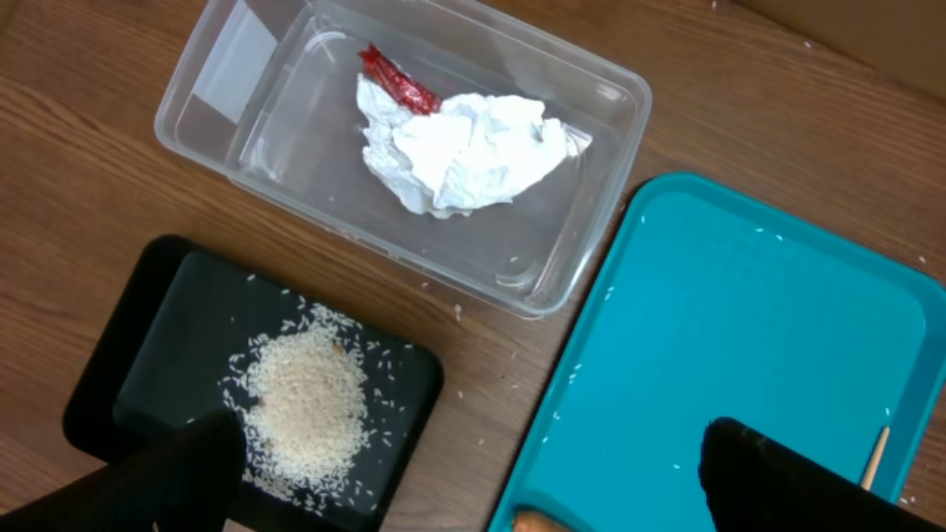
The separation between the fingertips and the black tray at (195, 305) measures forty-one centimetres.
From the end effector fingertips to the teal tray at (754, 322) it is forty-one centimetres.
